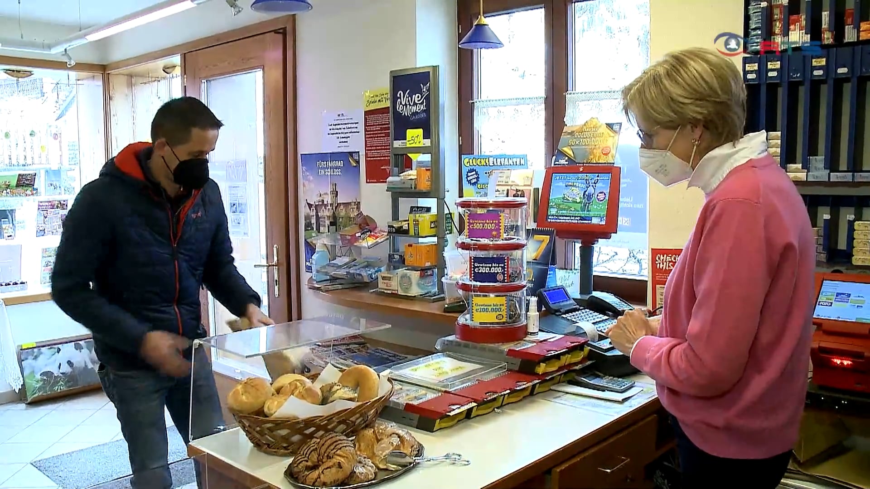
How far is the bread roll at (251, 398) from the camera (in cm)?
158.8
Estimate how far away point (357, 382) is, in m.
1.707
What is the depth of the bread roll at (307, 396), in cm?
160.7
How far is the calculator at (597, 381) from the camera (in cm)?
206.6
